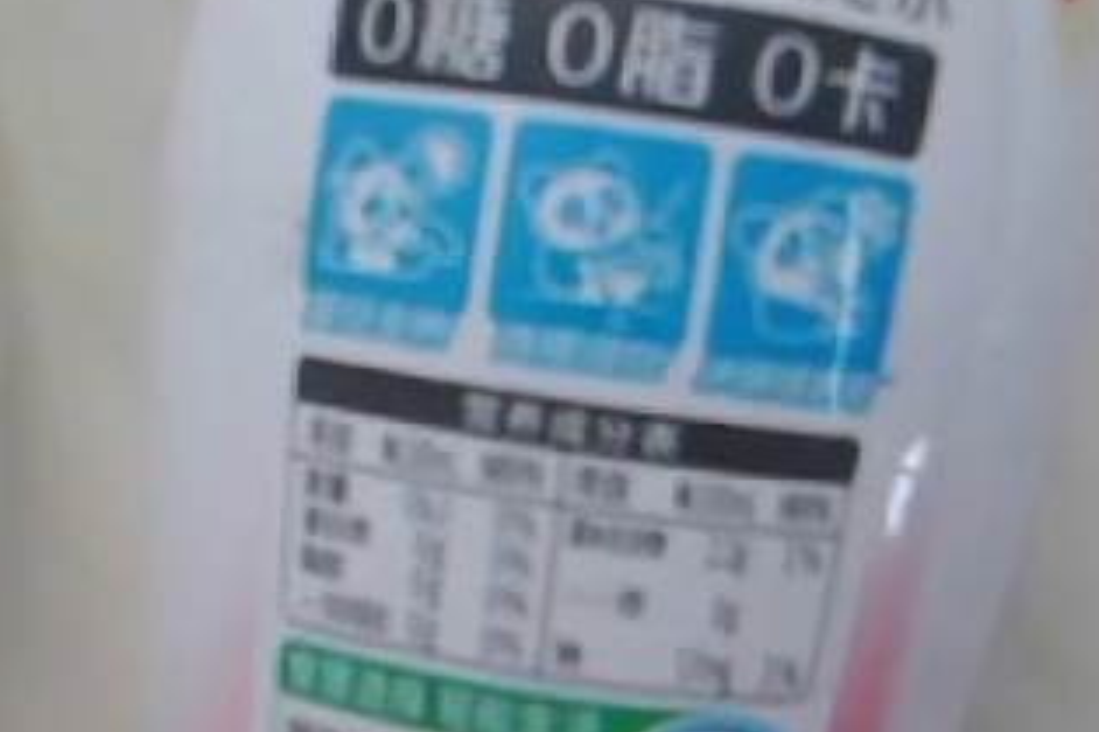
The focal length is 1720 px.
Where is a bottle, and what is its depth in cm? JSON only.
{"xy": [593, 684], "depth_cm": 10.4}
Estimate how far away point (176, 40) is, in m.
0.163
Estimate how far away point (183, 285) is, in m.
0.111
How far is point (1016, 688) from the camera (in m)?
0.171
